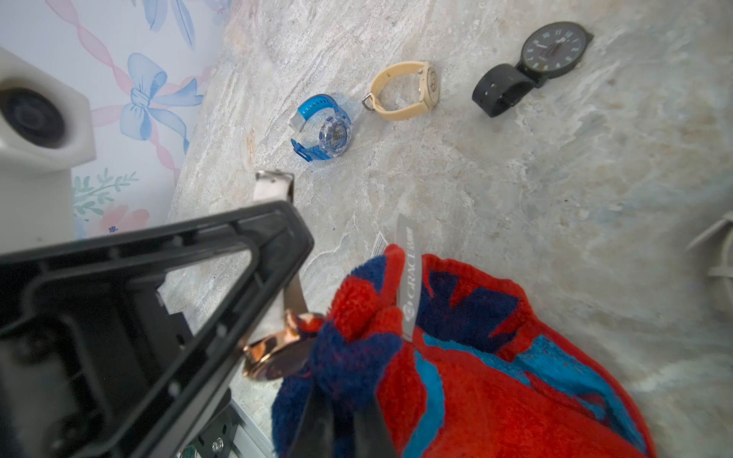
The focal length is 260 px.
(1) Picture a shutter sliding down over the image from the top. Which gets covered first: the translucent blue watch near 334,136 or the black watch near 553,48?
(A) the translucent blue watch
(B) the black watch
Solution: B
(2) After applying np.flipud to the image, which would appear higher, the black watch near 553,48 or the translucent blue watch near 334,136?
(A) the translucent blue watch
(B) the black watch
Solution: A
(3) For someone behind the camera facing the same way, is the red-and-blue cloth near 553,401 on their right-hand side?
(A) no
(B) yes
Solution: B
(4) Measuring each object's horizontal distance from the right edge of the image, which is closer, the black watch near 553,48 or the translucent blue watch near 334,136?
(A) the black watch
(B) the translucent blue watch
Solution: A
